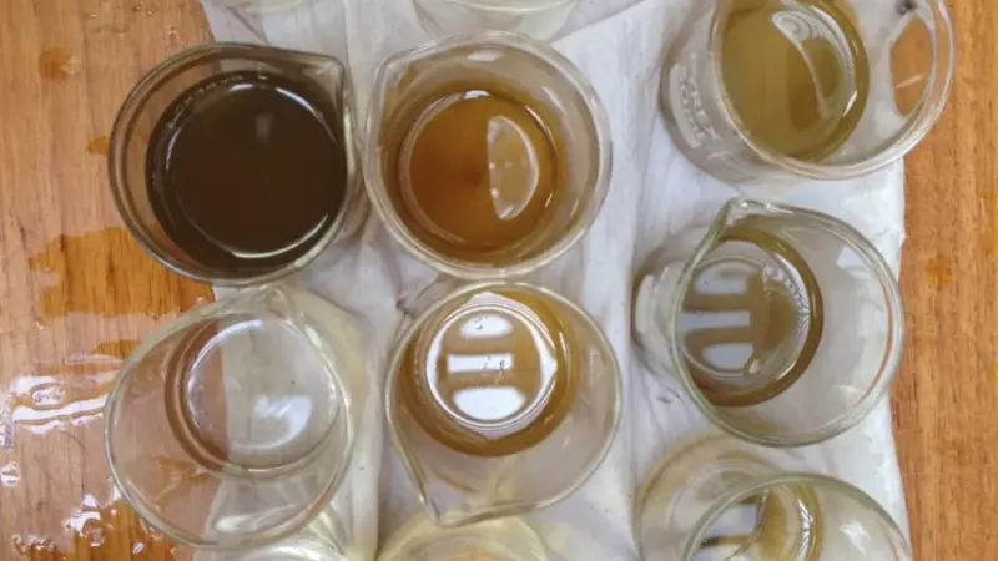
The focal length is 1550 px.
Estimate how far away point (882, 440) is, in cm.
50.3
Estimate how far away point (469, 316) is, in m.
0.501
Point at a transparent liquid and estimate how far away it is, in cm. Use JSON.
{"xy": [750, 318], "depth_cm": 50.1}
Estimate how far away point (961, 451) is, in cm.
51.3
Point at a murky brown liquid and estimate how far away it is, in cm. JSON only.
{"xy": [247, 170], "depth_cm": 48.0}
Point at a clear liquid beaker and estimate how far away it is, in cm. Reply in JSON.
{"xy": [774, 322], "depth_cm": 50.0}
